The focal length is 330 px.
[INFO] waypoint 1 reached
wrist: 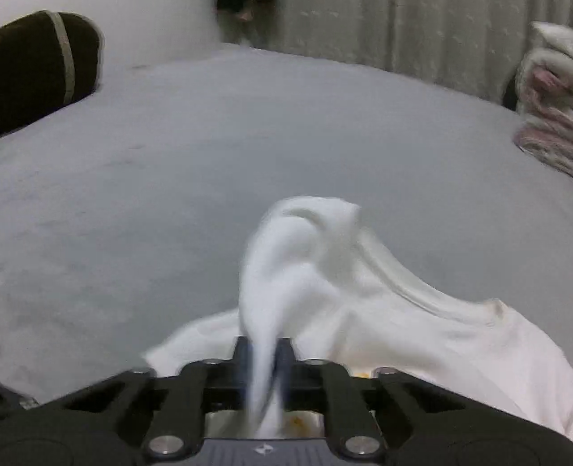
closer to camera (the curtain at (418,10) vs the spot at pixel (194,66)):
The spot at pixel (194,66)
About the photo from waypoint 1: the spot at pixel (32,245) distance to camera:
29.1 cm
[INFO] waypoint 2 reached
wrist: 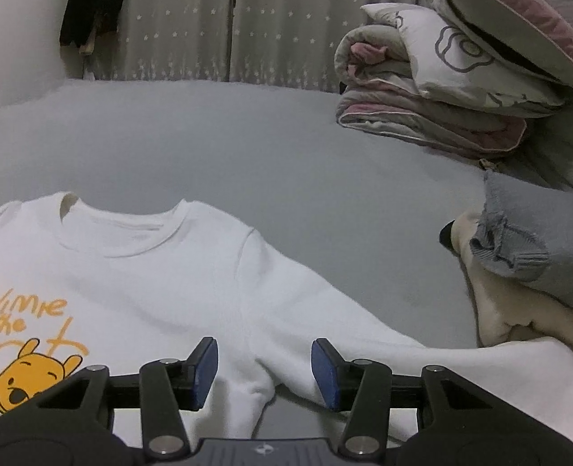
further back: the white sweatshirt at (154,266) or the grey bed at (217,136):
The grey bed
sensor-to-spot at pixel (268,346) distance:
18.9 cm
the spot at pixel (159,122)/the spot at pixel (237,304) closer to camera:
The spot at pixel (237,304)
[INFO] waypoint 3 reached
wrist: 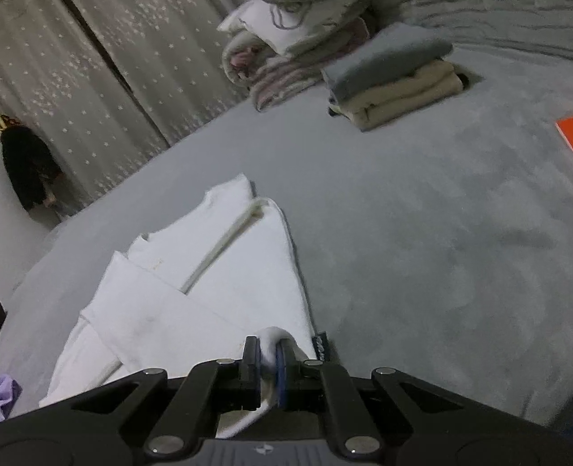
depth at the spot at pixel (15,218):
206.6 cm
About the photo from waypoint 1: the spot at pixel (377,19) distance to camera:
190.1 cm
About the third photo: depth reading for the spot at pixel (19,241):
201.4 cm
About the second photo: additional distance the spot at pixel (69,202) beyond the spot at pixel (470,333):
8.5 cm
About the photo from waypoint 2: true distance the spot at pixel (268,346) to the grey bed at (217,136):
45.6 cm
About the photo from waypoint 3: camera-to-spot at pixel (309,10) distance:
82.7 cm
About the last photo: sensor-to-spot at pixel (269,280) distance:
27.7 cm
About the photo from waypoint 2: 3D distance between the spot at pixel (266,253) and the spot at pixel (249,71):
221.5 cm
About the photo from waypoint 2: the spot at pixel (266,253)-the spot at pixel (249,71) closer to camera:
The spot at pixel (266,253)
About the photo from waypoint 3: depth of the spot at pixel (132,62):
214.4 cm
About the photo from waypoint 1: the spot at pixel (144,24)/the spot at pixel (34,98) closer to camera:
The spot at pixel (34,98)
